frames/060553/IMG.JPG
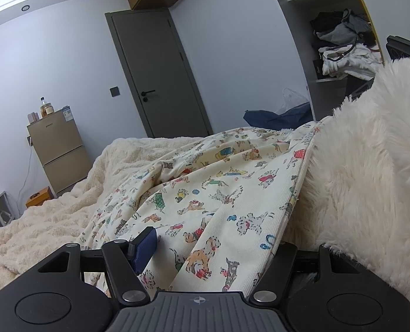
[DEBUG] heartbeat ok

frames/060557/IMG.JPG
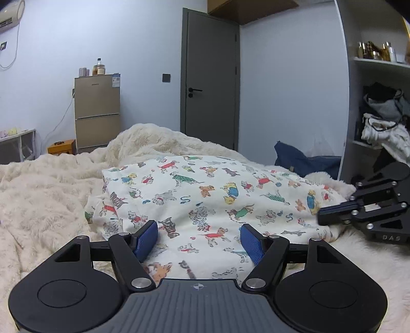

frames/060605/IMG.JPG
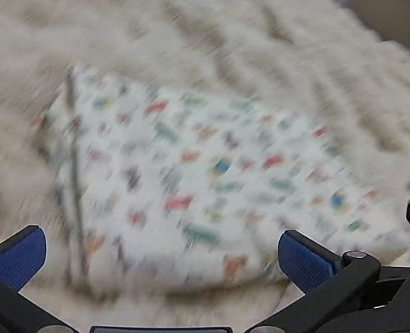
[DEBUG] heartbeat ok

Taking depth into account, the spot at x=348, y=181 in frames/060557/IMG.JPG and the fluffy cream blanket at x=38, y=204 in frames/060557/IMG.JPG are 152 cm apart.
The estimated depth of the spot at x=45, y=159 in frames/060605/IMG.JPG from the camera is 26 cm.
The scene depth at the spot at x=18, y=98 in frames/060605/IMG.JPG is 29 cm.
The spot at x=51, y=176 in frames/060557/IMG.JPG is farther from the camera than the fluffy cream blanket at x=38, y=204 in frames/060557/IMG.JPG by 21 cm.
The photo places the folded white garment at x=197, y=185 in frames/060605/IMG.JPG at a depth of 28 cm.
